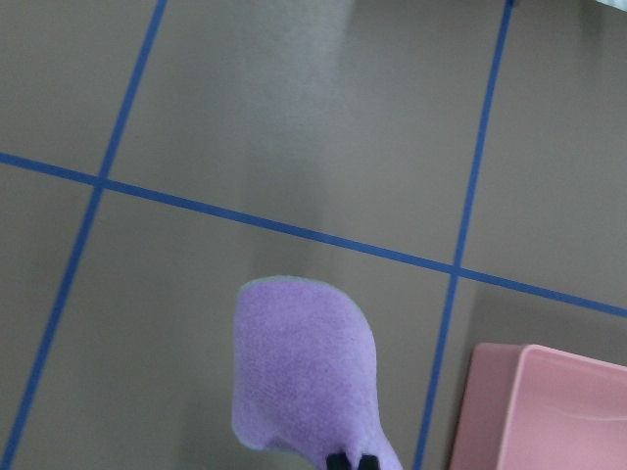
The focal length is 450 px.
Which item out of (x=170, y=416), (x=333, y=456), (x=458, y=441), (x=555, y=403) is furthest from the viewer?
(x=555, y=403)

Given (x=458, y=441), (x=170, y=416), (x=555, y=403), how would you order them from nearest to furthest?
(x=170, y=416)
(x=458, y=441)
(x=555, y=403)

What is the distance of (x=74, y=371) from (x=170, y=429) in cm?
11.1

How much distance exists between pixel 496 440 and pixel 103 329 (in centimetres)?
39.5

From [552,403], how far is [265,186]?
1.354 ft

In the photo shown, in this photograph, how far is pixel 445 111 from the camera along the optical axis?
1.781ft

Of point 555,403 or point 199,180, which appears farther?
point 555,403

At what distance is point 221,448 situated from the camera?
0.461m

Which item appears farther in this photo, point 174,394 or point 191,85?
point 191,85

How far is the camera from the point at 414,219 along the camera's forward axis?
0.522m

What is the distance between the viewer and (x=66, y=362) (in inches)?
17.59

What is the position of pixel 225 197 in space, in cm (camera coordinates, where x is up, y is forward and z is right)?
(3.9, 49.0, -9.6)

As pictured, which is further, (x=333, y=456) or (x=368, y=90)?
(x=368, y=90)

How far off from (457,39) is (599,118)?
0.211 metres

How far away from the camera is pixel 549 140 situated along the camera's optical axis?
562mm

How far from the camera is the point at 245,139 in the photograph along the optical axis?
19.68 inches

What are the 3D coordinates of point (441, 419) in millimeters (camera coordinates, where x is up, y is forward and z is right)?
(-206, 502, 140)

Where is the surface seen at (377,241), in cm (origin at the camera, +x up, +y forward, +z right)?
(-0.9, 51.2, 7.1)

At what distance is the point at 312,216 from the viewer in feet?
1.649

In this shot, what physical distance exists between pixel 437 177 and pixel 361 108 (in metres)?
0.120

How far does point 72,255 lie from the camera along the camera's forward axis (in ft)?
1.506

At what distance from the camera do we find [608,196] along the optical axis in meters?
0.568

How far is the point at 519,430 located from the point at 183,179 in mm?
468
